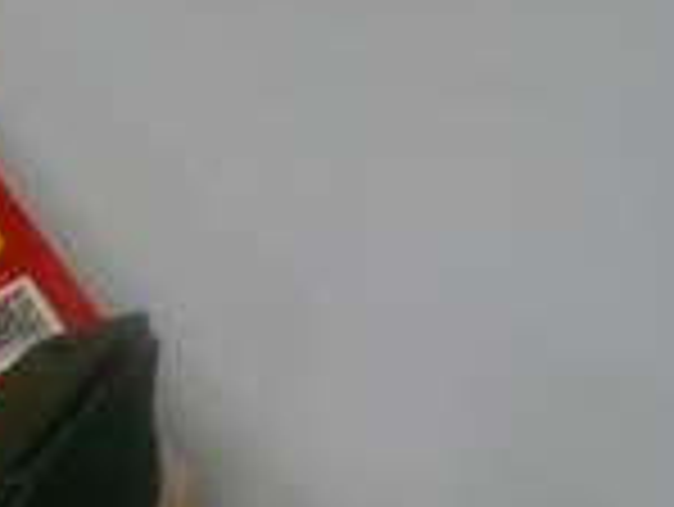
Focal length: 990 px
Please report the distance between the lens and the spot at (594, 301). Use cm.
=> Approx. 24.1 cm
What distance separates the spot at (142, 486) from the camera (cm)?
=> Approx. 9.2 cm
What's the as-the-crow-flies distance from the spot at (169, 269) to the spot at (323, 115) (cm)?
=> Approx. 7.8 cm
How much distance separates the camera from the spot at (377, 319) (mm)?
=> Approx. 240 mm
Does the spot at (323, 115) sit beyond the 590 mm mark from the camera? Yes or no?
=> No
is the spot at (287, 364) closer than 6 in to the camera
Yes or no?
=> No
